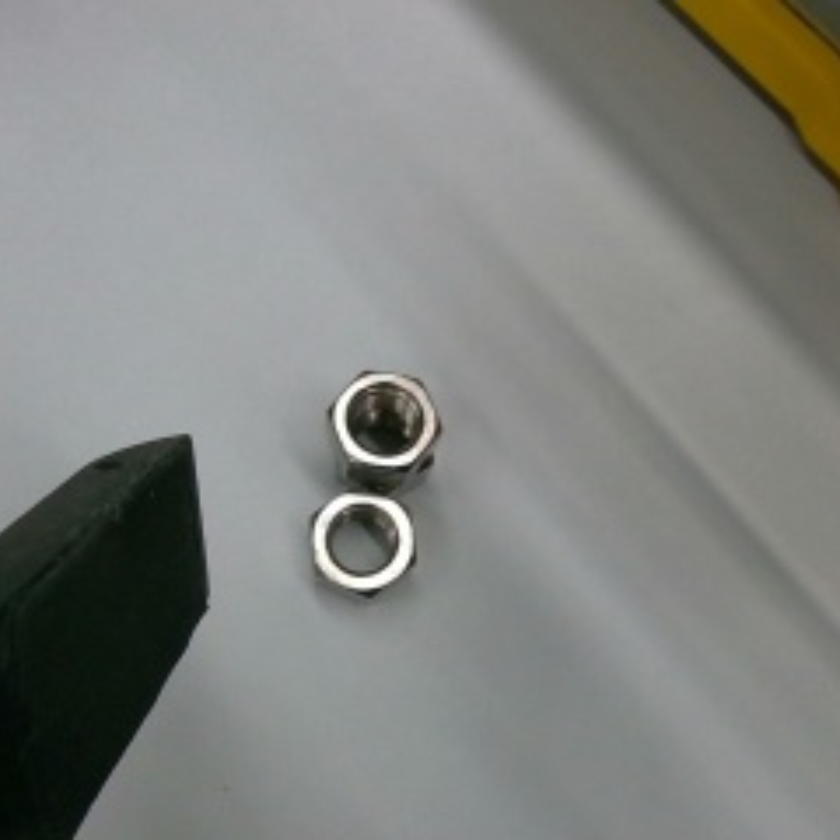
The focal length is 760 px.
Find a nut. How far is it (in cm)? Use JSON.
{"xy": [383, 414], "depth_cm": 17.0}
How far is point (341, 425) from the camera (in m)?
0.158
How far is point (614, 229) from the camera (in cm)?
20.4
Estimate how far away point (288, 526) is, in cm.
16.1
